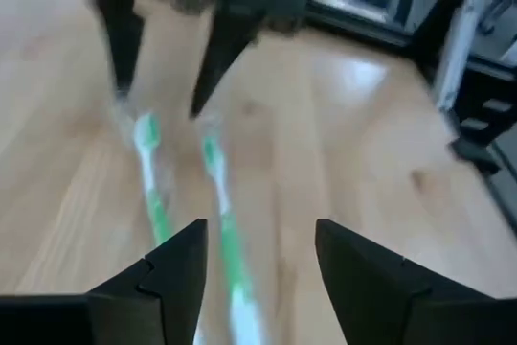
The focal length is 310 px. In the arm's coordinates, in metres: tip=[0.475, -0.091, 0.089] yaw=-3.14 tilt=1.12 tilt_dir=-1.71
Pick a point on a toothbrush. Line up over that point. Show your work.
Toothbrush: at (245, 314)
Going straight down, the gripper lands at: (208, 314)
Offset right in the picture ≈ 0.021 m
Offset up in the picture ≈ 0.001 m
Picture right, in the arm's axes = (cos(yaw), sin(yaw)) = (cos(-3.14), sin(-3.14)) = (-1.000, -0.002)
Picture up, in the arm's axes = (-sin(yaw), cos(yaw)) = (0.002, -1.000)
Move = offset right × picture right + offset up × picture up = 0.021 × (-1.000, -0.002) + 0.001 × (0.002, -1.000) = (-0.021, -0.001) m
New position = tip + move = (0.475, -0.091) + (-0.021, -0.001) = (0.454, -0.092) m
Length of the move = √((-0.021)² + (-0.001)²) = 0.021 m
Already lined up (within 0.02 m)? 0.021 ≥ 0.02, so no
